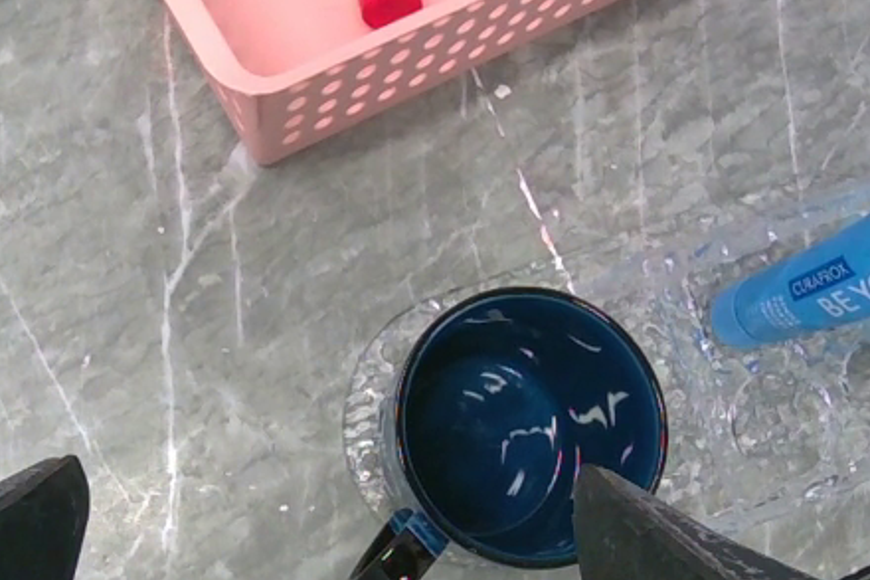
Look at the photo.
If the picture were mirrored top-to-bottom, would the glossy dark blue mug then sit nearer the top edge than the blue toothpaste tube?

yes

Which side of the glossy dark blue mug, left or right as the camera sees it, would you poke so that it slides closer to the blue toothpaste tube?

left

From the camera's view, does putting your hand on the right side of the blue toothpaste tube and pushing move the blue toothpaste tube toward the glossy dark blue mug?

yes

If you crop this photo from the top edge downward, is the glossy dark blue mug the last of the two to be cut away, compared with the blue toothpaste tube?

yes

